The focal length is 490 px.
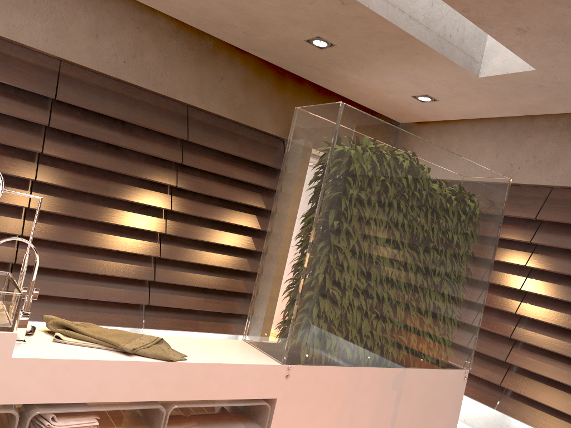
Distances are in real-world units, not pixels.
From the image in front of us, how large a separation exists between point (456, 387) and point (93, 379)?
7.02 ft

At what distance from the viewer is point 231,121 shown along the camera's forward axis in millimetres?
4268

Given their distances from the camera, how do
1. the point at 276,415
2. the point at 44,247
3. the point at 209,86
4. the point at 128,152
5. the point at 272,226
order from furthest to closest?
the point at 209,86, the point at 128,152, the point at 44,247, the point at 272,226, the point at 276,415

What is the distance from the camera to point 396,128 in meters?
2.43

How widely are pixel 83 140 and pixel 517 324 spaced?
3.57m

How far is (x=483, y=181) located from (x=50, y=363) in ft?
7.87

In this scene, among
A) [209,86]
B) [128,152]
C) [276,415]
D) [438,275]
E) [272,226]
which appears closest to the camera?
[276,415]

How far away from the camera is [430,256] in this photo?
106 inches

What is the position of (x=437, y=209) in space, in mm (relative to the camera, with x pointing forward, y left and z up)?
(2675, -822, 26)

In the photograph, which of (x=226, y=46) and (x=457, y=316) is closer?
(x=457, y=316)

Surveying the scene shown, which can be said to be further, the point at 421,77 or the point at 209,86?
the point at 209,86

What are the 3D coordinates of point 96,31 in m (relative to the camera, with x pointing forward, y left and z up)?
(3.50, 1.34, 1.29)

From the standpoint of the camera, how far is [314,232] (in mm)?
2210

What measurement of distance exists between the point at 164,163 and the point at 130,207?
0.44 meters

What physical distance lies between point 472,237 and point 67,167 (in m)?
2.73

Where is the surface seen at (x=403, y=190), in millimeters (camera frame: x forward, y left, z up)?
(2507, -598, 117)

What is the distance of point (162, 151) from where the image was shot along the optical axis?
12.5ft

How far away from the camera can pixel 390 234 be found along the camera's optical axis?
248cm

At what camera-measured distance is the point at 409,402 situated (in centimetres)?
271

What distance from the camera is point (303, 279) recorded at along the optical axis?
7.21 feet

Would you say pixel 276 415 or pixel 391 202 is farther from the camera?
pixel 391 202

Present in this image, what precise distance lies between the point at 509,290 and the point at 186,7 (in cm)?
327

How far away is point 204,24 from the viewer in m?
3.56
